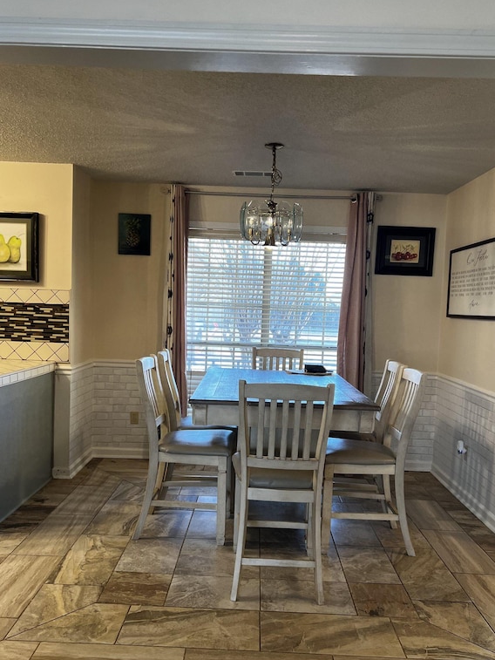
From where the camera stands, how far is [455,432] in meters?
4.18

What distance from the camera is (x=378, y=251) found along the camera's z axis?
4.68 m

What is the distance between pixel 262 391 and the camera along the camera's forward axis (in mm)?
2434

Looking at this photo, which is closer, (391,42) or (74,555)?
(391,42)

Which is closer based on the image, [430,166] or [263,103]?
[263,103]

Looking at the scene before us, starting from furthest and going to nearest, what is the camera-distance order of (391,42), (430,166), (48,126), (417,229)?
(417,229) > (430,166) > (48,126) > (391,42)

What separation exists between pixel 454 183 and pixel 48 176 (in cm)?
298

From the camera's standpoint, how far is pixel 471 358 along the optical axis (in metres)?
3.97

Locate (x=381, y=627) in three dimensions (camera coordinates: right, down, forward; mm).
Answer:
(549, 1219, 2293)

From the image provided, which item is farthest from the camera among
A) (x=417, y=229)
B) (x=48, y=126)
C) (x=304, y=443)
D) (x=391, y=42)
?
(x=417, y=229)

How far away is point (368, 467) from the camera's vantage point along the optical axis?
2.98m

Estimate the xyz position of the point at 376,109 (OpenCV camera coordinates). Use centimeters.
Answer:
(62, -105, 273)

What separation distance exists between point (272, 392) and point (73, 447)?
2.38m

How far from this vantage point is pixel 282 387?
2.44 meters

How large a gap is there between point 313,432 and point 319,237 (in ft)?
6.90

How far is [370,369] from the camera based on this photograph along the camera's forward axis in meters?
4.62

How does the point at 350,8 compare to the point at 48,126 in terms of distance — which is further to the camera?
the point at 48,126

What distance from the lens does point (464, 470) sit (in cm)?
394

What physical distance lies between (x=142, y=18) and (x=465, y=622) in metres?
2.51

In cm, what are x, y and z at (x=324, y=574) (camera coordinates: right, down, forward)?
(38, 120, 274)

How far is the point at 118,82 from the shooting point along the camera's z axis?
2.52 m

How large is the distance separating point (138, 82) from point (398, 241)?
9.14 ft

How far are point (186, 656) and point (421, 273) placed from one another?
3522 millimetres
